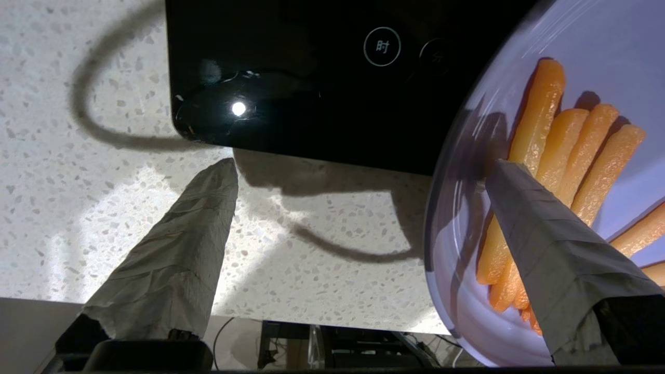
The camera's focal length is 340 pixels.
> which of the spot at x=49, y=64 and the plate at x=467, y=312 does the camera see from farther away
The plate at x=467, y=312
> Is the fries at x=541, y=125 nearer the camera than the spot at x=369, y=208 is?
Yep
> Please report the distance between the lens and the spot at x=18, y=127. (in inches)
5.3 inches
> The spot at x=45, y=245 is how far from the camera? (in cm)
16.3 centimeters
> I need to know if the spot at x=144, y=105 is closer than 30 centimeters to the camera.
Yep
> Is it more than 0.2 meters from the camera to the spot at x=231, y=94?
Nope
